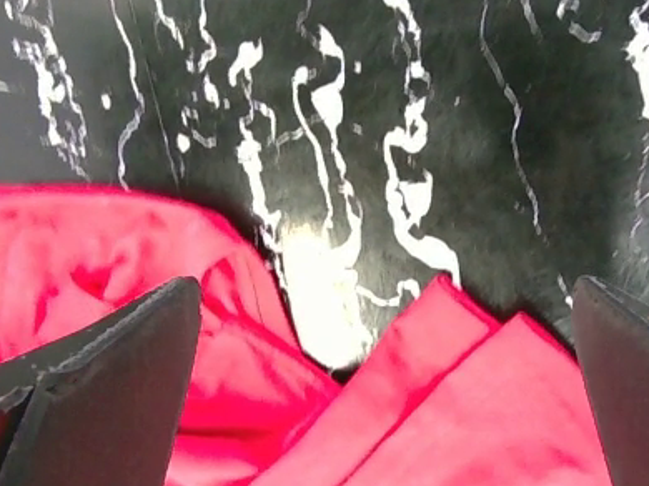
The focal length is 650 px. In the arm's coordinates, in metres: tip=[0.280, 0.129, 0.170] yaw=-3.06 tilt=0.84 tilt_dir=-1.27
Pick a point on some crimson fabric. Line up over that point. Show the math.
Crimson fabric: at (456, 456)
Spot straight below the gripper: (469, 230)
Gap right in the picture: about -0.004 m
Gap up in the picture: about -0.103 m
Picture right, in the arm's axes = (cos(yaw), sin(yaw)) = (cos(-3.06), sin(-3.06)) = (-0.997, -0.082)
Picture up, in the arm's axes = (-sin(yaw), cos(yaw)) = (0.082, -0.997)
Move = gap right * picture right + gap up * picture up = -0.004 * (-0.997, -0.082) + (-0.103) * (0.082, -0.997) = (-0.004, 0.103) m
Target = tip + move = (0.280, 0.129) + (-0.004, 0.103) = (0.276, 0.232) m
Distance to move = sqrt((-0.004)^2 + 0.103^2) = 0.103 m
Lined up before moving (within 0.02 m)? 0.103 >= 0.02, so no
